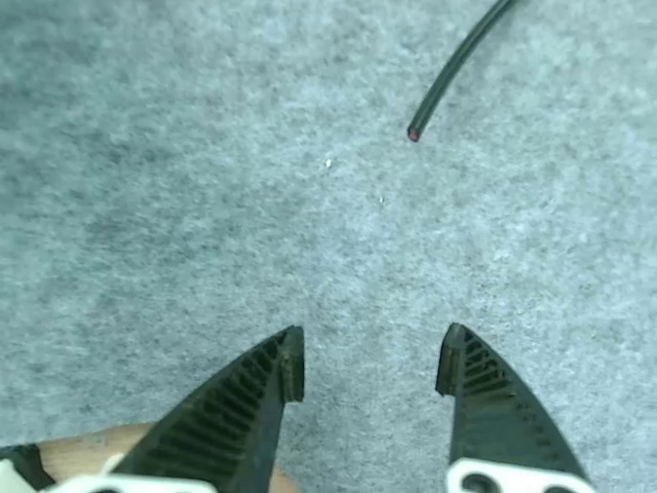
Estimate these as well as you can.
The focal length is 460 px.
Compute the depth of the spot at (x=456, y=351) in camera coordinates.

around 4.3 in

Can you tell if the spot at (x=233, y=127) is closer to the camera than the spot at (x=315, y=402)?

yep

Less than 10 in from the camera: is that where the spot at (x=540, y=165) is?

yep

Which one is farther, camera-wise: the spot at (x=41, y=243) or the spot at (x=355, y=376)?

the spot at (x=355, y=376)

